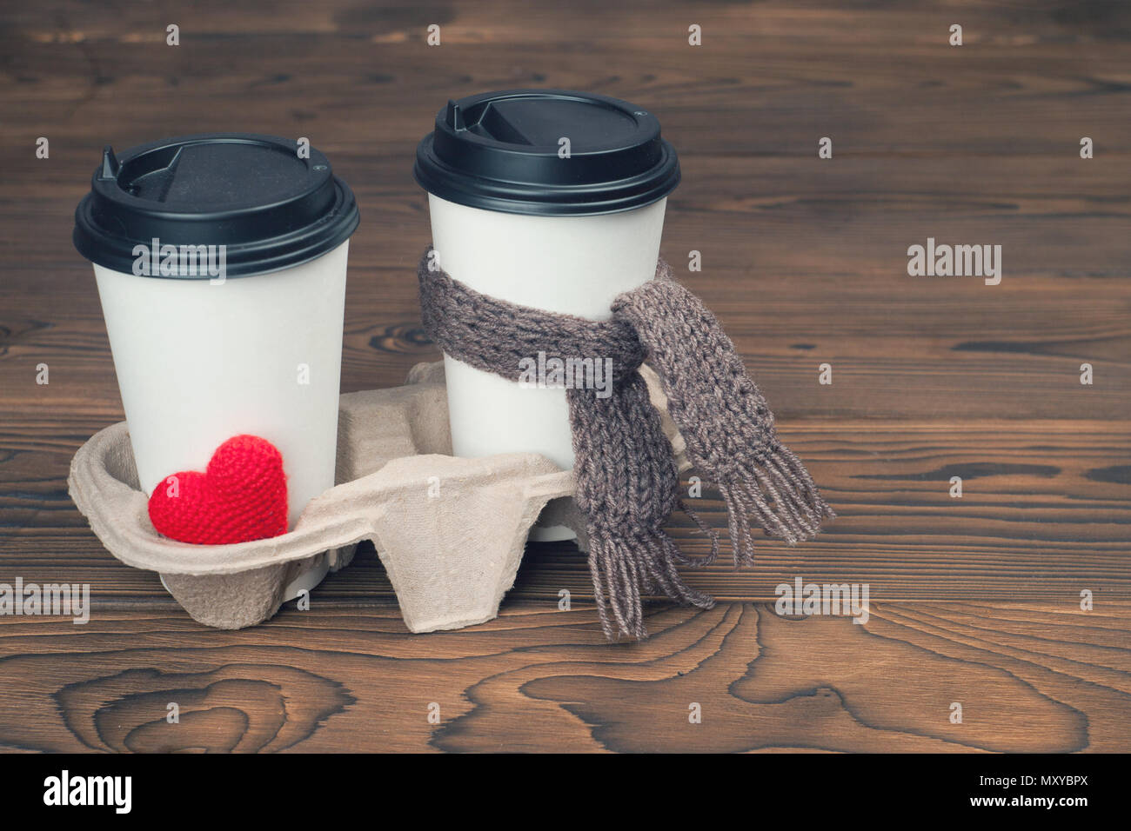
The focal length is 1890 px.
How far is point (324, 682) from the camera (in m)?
0.622
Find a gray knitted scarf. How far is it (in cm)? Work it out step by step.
Position in the image: (634, 428)
Opposite edges: (428, 252), (794, 541)
Size in the image = √((794 - 428)² + (541 - 252)²) = 466 px
Real size ≈ 15.5 cm
Depth = focal length × real size / size in the image = 1890 × 15.5 / 466 = 62.9 cm
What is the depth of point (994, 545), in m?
0.696
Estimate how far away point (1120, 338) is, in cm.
84.8
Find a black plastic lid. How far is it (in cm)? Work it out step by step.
Position in the image: (216, 202)
Opposite edges: (78, 206), (357, 203)
Size in the image = √((357 - 78)² + (206 - 203)²) = 279 px
Real size ≈ 8.8 cm
Depth = focal length × real size / size in the image = 1890 × 8.8 / 279 = 59.6 cm
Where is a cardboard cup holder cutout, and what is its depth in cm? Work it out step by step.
Position in the image: (349, 512)
Opposite edges: (100, 535), (679, 444)
Size in the image = √((679 - 100)² + (535 - 444)²) = 586 px
Real size ≈ 19.8 cm
Depth = focal length × real size / size in the image = 1890 × 19.8 / 586 = 63.9 cm
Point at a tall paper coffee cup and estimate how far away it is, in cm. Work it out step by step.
Position in the image: (539, 232)
Opposite edges: (543, 537), (566, 93)
Size in the image = √((566 - 543)² + (537 - 93)²) = 445 px
Real size ≈ 14.7 cm
Depth = focal length × real size / size in the image = 1890 × 14.7 / 445 = 62.4 cm
